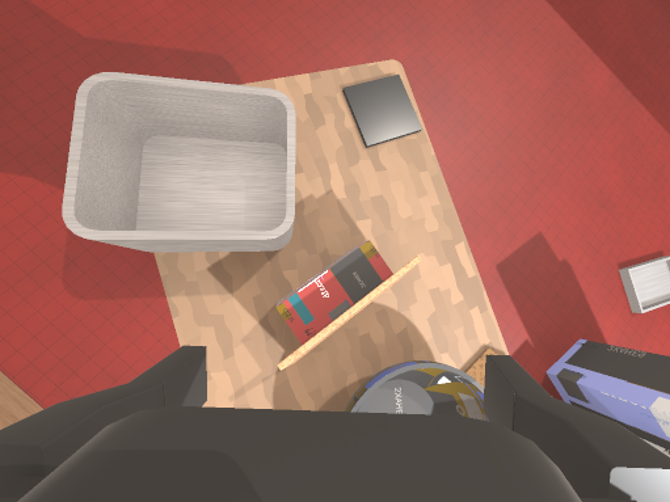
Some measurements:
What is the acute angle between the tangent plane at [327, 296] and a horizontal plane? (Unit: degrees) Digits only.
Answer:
0
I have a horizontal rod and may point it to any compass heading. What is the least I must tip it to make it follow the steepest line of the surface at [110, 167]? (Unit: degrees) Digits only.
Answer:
90
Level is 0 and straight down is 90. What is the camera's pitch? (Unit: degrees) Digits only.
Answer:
80
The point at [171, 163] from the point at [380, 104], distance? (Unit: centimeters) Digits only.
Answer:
20
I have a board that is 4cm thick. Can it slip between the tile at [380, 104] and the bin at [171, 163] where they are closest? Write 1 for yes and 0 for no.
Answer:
1
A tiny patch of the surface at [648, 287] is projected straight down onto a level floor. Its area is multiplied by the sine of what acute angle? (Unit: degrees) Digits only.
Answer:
90
